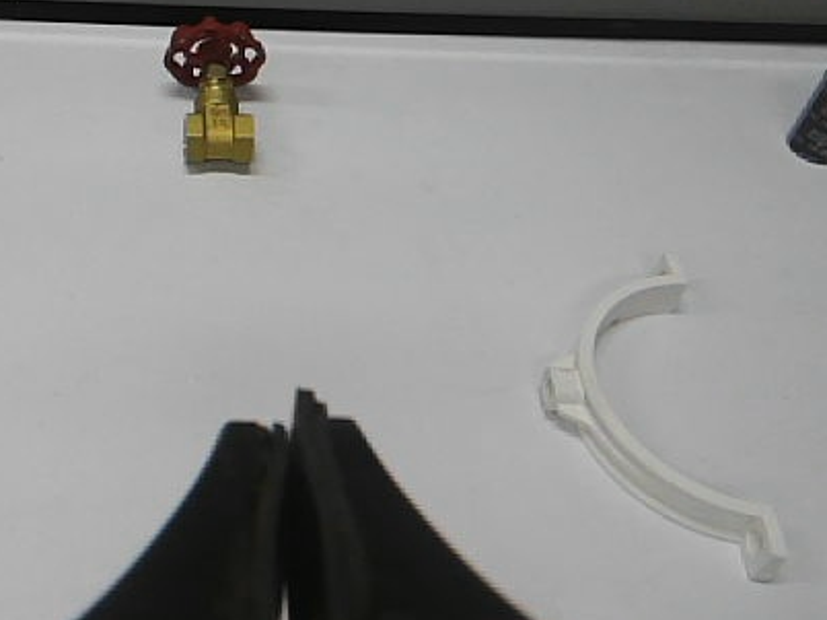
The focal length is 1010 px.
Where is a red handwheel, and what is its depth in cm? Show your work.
Position in the image: (212, 42)
Edge pixels: (167, 51), (264, 51)
Span in the image = 264 − 167 = 97 px
Physical span ≈ 5.0 cm
Distance from the camera = focal length × physical span / span in the image = 1010 × 5.0 / 97 = 52.1 cm
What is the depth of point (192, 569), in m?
0.09
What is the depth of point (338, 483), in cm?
10.4
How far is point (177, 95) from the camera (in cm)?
53.9
